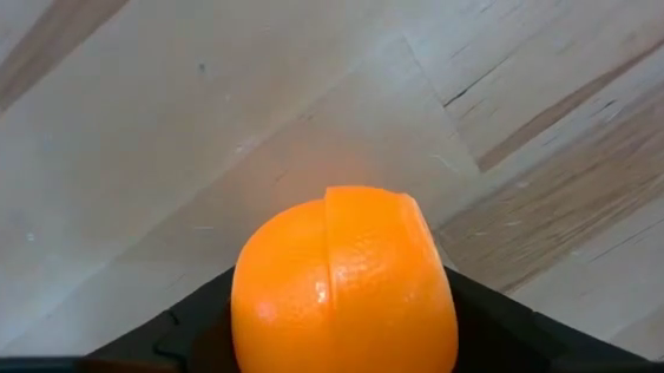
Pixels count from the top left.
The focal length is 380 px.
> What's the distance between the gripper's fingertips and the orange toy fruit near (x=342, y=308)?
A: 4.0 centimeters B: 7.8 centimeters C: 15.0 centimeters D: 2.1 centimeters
A
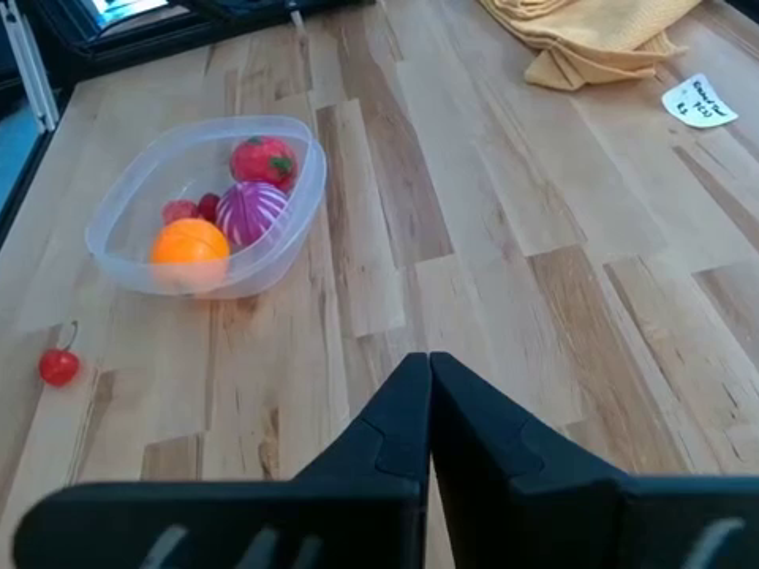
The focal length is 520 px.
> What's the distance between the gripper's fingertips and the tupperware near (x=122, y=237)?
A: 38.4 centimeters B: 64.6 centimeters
A
